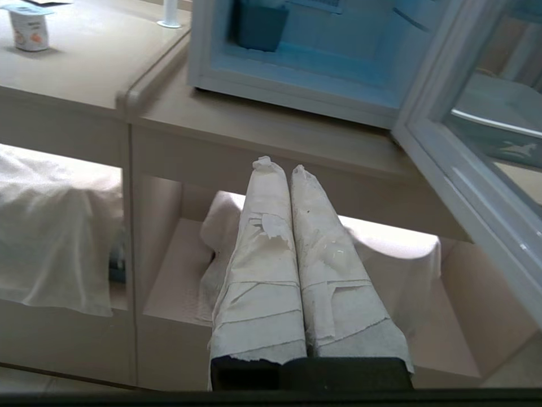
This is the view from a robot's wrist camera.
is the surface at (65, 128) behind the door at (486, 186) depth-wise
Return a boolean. True
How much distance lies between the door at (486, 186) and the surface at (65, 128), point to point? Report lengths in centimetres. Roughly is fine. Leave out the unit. 56
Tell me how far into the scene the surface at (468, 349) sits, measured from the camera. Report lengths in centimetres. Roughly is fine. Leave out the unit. 96
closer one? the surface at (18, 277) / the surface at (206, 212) surface at (18, 277)
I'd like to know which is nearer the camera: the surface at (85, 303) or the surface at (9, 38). surface at (9, 38)
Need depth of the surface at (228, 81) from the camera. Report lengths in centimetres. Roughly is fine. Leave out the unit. 59
